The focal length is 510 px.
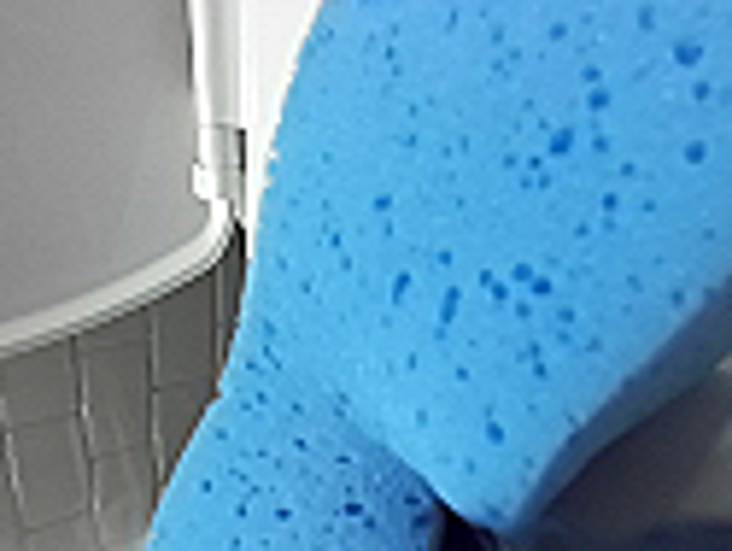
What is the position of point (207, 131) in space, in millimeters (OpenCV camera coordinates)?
(-84, -77, 278)

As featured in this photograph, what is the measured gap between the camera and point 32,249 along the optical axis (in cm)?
27.0

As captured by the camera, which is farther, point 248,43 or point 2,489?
point 2,489

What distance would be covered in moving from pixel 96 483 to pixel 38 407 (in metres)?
0.144

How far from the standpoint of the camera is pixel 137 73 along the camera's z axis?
10.56 inches

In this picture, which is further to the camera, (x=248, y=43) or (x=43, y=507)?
(x=43, y=507)

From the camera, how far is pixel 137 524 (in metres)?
0.718

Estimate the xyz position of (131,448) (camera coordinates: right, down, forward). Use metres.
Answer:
(-0.299, 0.222, 0.666)

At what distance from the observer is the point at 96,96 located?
26.5cm

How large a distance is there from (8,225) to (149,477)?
0.541 meters

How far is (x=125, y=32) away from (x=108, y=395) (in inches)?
18.97

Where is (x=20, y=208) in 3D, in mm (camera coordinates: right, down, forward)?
(-173, -34, 264)

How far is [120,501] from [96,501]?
30 millimetres

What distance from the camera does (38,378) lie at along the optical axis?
1.854 ft

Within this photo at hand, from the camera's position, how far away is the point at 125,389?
2.066 feet

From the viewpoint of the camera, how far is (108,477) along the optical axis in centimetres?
66.3

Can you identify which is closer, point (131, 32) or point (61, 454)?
point (131, 32)

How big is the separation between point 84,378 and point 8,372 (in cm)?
7.3

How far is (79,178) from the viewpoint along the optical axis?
0.272 m

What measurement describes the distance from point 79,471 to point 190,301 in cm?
24.8

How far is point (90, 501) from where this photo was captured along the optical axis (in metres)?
0.661
